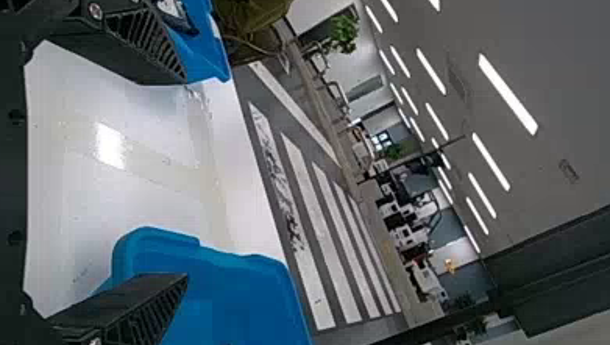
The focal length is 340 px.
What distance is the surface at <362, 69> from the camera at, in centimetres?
About 790.3 cm from the camera.

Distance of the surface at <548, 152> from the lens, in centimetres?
Maybe 397.2 cm.

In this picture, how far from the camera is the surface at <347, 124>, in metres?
Its depth is about 8.020 m.

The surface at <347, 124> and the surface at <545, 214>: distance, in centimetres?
About 440.2 cm apart.

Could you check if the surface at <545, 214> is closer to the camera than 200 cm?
No.

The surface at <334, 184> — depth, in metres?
Depth: 5.686 m.

